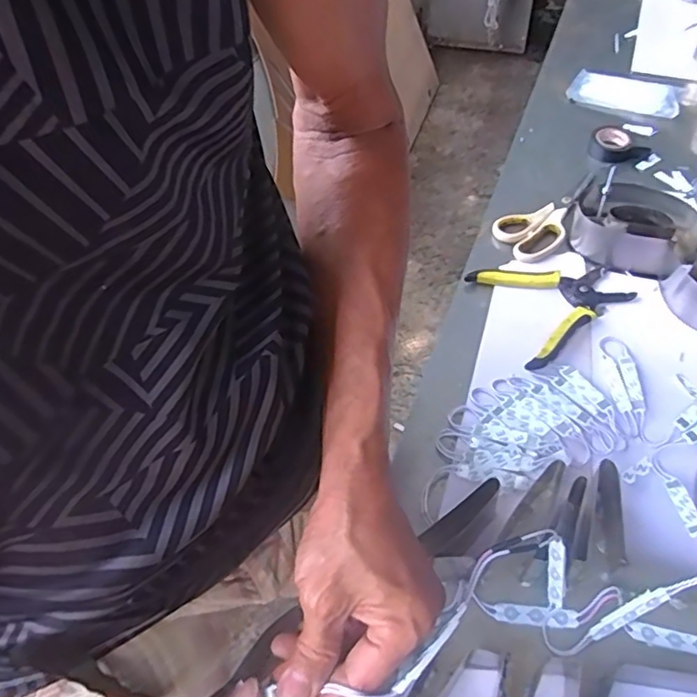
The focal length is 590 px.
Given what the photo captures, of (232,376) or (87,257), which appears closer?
(87,257)

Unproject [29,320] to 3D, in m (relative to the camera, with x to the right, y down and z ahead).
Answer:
(-0.111, -0.010, 0.215)

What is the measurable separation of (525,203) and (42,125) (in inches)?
25.17

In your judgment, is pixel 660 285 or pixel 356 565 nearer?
pixel 356 565

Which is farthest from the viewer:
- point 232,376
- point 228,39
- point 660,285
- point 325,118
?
point 660,285

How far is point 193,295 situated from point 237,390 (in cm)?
5.3

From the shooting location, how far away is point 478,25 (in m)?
2.552

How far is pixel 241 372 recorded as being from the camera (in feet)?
0.956

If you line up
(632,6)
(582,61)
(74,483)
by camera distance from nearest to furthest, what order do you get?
(74,483) < (582,61) < (632,6)

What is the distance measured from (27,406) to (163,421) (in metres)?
0.054

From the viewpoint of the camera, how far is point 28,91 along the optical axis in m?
0.160

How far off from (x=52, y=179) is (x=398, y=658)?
10.38 inches

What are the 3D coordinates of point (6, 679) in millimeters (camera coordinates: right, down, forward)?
(-218, 212, 406)

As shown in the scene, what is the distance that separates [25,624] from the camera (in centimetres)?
30.1

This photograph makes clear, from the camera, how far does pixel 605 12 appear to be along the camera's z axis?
105.5 centimetres

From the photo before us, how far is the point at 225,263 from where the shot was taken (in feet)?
0.851

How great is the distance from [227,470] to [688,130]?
0.825 metres

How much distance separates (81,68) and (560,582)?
0.397 meters

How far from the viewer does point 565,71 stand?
91.9cm

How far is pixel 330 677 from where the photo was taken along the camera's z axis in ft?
1.026

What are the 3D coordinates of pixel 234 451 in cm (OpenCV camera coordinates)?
(-5.6, 5.1, 30.0)

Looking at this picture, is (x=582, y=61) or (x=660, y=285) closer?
(x=660, y=285)

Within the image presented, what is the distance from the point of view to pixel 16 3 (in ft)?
0.479
